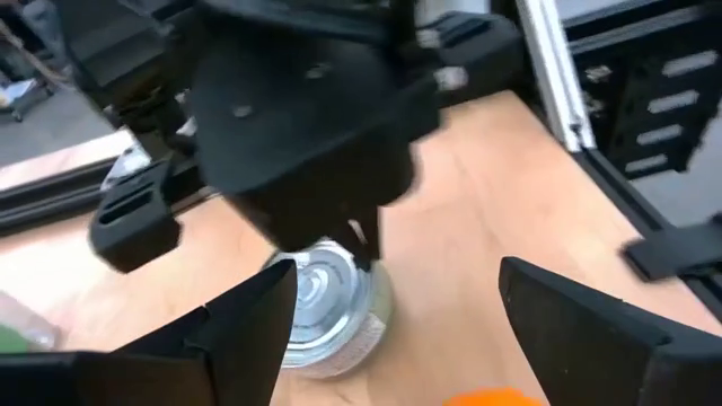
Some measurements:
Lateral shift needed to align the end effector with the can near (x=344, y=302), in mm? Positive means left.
+20
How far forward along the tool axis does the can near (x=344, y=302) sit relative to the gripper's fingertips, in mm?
53
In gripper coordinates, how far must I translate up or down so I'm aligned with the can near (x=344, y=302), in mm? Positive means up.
-48
